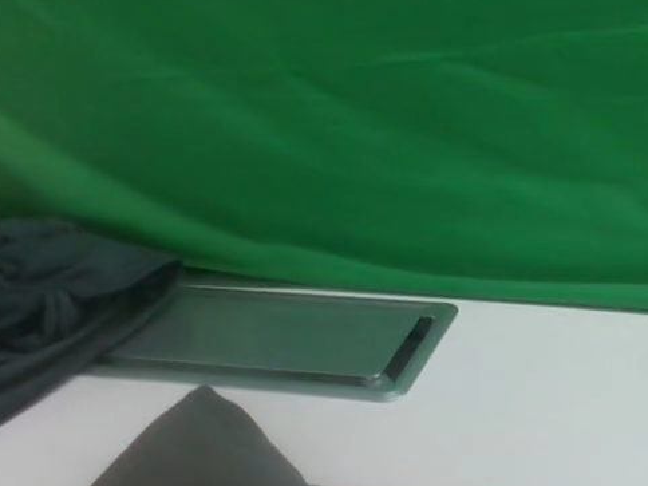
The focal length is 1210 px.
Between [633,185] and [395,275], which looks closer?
[633,185]

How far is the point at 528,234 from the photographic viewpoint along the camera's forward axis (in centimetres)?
77.1

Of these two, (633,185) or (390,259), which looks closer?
(633,185)

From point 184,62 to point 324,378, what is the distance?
23.2 centimetres

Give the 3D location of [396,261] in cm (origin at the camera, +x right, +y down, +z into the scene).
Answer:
(4.9, 1.3, 83.0)

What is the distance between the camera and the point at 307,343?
2.607 feet

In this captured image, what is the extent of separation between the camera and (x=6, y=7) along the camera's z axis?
86.6 centimetres

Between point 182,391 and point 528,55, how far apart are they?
30.1 cm

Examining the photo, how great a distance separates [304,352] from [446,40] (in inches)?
8.58

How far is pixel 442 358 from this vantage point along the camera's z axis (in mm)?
751

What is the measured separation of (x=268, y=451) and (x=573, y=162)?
9.99 inches

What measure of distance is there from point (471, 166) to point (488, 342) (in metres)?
0.111

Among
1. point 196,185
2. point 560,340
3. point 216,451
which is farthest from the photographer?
point 196,185

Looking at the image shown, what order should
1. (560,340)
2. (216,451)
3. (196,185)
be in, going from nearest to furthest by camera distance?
(216,451) → (560,340) → (196,185)

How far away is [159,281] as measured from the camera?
0.884 meters

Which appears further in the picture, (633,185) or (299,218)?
(299,218)

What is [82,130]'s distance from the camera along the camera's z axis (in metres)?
0.898

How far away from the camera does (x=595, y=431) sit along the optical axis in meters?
0.651

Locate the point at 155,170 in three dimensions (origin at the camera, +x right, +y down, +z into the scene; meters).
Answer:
(-0.117, -0.051, 0.885)

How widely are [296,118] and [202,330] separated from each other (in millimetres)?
158

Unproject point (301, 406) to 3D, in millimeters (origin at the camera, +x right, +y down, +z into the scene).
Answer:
(-13, 97, 737)

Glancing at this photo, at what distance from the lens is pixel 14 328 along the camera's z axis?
0.843 meters

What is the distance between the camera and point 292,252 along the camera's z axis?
86.3 centimetres
